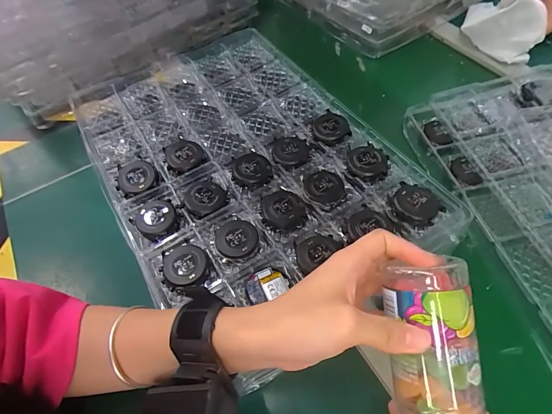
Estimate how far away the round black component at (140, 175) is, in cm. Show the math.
Opposite edges: (117, 177), (158, 177)
Real size ≈ 4.8 cm
Size in pixels = 158 - 117 = 41 px
Focal length ≈ 340 px
Distance from the camera = focal length · real size / size in pixels = 340 · 4.8 / 41 = 39.8 cm
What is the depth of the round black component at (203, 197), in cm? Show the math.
Opposite edges: (187, 210), (226, 191)
Real size ≈ 4.7 cm
Size in pixels = √((226 - 187)² + (210 - 191)²) = 43 px
Distance from the camera = focal length · real size / size in pixels = 340 · 4.7 / 43 = 37.2 cm
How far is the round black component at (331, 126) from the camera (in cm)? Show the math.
Opposite edges: (315, 139), (345, 118)
Real size ≈ 4.6 cm
Size in pixels = √((345 - 315)² + (139 - 118)²) = 37 px
Distance from the camera = focal length · real size / size in pixels = 340 · 4.6 / 37 = 42.3 cm
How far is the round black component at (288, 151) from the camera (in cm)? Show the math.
Opposite edges: (271, 152), (309, 152)
Real size ≈ 4.6 cm
Size in pixels = 309 - 271 = 38 px
Distance from the camera = focal length · real size / size in pixels = 340 · 4.6 / 38 = 41.2 cm
